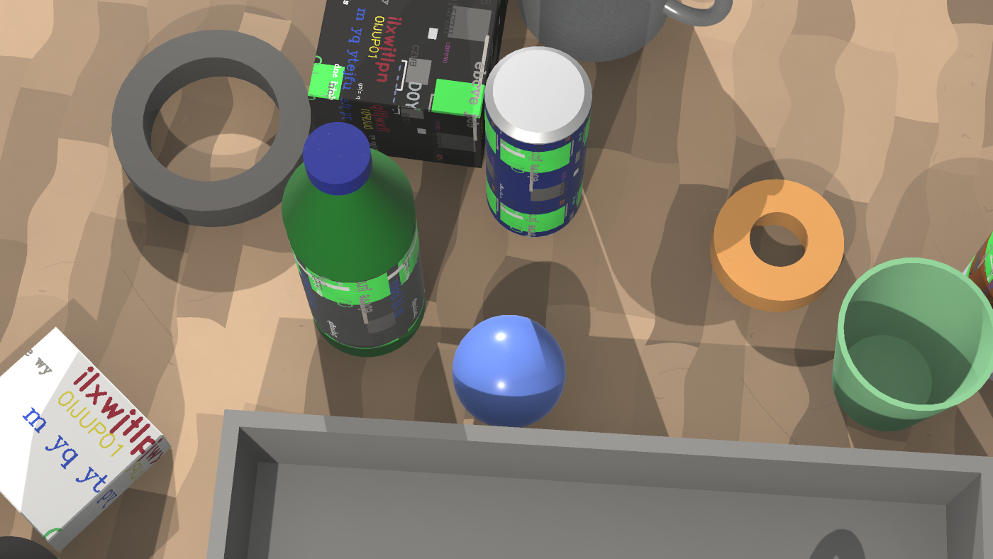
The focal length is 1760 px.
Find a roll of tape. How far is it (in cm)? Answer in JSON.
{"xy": [787, 213], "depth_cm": 96.4}
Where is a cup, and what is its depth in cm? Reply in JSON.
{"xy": [911, 343], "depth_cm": 95.4}
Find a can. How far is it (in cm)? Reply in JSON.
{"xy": [536, 140], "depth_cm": 85.6}
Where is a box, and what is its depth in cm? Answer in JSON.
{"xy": [68, 440], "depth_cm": 91.4}
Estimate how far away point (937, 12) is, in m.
1.03
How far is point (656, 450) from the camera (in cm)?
86.1
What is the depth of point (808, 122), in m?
1.00
